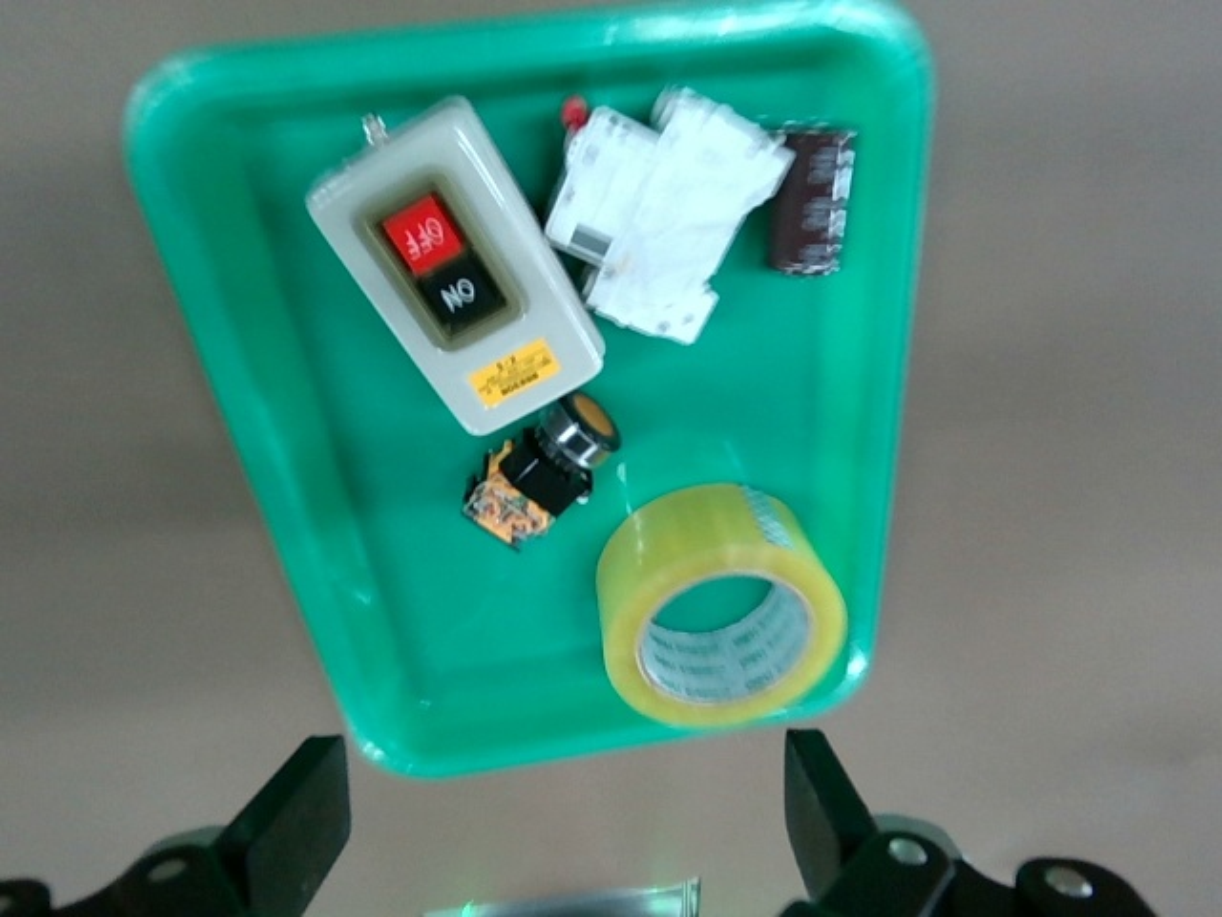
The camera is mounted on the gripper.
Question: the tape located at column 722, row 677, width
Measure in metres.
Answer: 0.104 metres

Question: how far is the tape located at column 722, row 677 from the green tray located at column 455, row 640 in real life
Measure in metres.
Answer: 0.136 metres

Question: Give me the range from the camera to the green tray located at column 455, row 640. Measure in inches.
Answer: 14.8 inches

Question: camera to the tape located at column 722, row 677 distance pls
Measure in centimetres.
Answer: 36.9 centimetres

